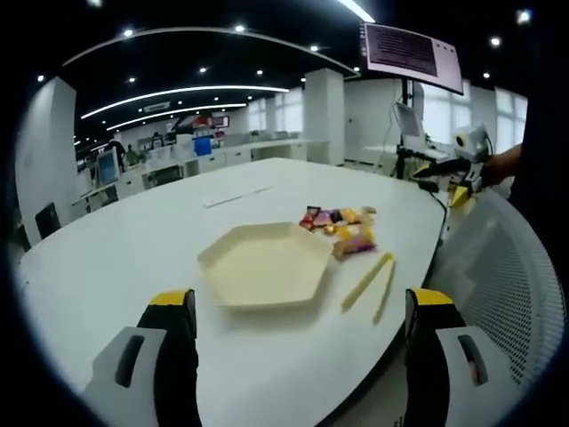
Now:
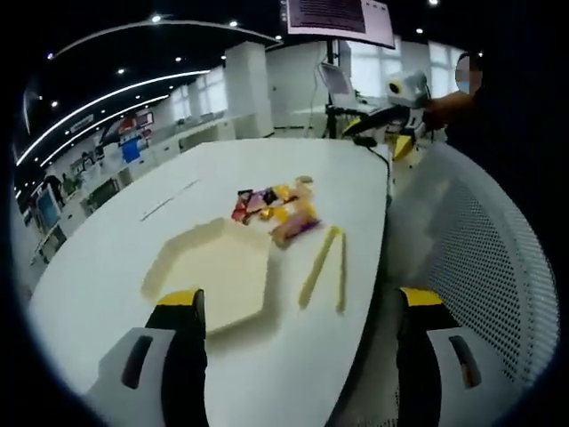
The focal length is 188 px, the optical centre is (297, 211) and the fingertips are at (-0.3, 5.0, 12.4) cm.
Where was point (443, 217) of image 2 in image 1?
[484, 263]
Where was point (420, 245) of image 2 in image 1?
[461, 286]
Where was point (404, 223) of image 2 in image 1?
[450, 265]
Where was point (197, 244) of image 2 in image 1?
[262, 237]
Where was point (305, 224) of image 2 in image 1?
[363, 246]
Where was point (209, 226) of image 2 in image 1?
[276, 226]
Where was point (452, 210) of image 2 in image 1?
[494, 258]
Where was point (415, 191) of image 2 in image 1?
[464, 236]
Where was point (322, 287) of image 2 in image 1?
[365, 299]
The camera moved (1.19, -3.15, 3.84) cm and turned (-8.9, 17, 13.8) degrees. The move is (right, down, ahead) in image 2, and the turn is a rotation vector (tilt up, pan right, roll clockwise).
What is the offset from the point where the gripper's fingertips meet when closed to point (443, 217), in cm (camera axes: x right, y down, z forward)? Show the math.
Match in image 1: (484, 263)
Lens distortion: too large to triangulate
Depth ≈ 20.0 cm
Right of the camera ≈ 20.0 cm
Down from the camera ≈ 0.8 cm
From the fingertips = (right, down, depth) − fingertips = (20.0, 0.8, 20.0) − (-0.3, 5.0, 12.4) = (20.3, -4.2, 7.6) cm
Between the fingers? no
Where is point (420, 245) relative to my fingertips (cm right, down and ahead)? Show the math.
Match in image 1: (461, 286)
Lens distortion: too large to triangulate
Depth ≈ 22.6 cm
Right of the camera ≈ 17.7 cm
Down from the camera ≈ 4.9 cm
From the fingertips = (right, down, depth) − fingertips = (17.7, 4.9, 22.6) − (-0.3, 5.0, 12.4) = (18.0, -0.1, 10.2) cm
Between the fingers? no
